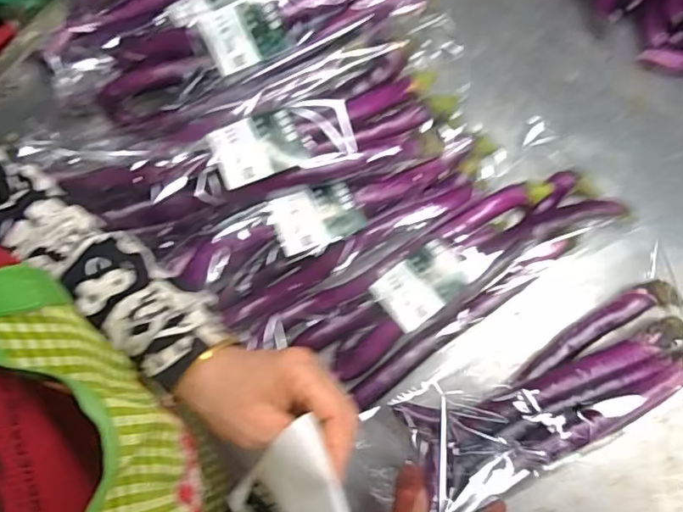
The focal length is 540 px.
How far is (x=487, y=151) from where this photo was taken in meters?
0.569

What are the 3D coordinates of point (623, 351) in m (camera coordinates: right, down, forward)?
(0.262, 0.089, 0.492)

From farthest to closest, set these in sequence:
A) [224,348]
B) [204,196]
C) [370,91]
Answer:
[370,91]
[204,196]
[224,348]

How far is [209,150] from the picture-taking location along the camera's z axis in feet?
1.650

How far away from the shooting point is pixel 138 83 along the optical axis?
0.570 metres

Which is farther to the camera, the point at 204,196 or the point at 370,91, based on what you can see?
the point at 370,91

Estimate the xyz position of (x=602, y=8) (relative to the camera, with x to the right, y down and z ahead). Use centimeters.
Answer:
(29.3, -27.8, 59.1)

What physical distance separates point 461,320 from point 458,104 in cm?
23.7

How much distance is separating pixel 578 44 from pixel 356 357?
439 mm

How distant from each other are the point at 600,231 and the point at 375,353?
258 millimetres

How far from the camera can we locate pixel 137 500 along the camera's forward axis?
11.47 inches

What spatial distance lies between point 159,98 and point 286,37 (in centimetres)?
15.3

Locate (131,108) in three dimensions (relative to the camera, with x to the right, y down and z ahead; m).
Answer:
(-0.226, -0.160, 0.599)

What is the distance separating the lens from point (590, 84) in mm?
600

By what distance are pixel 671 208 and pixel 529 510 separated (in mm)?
343

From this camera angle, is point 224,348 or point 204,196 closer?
point 224,348

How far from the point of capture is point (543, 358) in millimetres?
522

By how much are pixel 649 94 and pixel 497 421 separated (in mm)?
410

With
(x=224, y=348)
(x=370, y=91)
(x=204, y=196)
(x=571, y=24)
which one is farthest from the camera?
(x=571, y=24)

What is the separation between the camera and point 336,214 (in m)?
0.526

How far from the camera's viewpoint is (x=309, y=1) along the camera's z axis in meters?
0.579

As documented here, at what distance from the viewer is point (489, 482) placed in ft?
1.452
